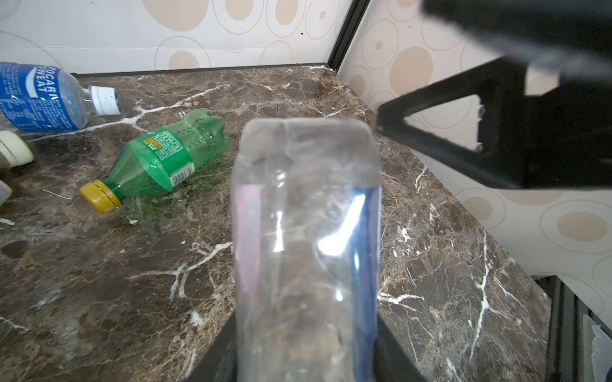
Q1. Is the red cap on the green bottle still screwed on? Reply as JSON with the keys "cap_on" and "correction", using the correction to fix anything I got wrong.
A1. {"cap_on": true, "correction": "The cap on the green bottle is yellow, not red."}

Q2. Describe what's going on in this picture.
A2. A clear, empty-looking container is held up close to the camera, with a black gripper jaw reaching in from the right. Behind it is a dark brown marbled surface with white veins, where several plastic bottles lie on their sides at the left. The pale walls around it are patterned with beige circles and rings.

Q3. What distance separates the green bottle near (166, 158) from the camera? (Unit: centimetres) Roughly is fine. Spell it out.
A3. twenty-three centimetres

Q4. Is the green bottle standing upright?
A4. No, the green bottle is lying on its side.

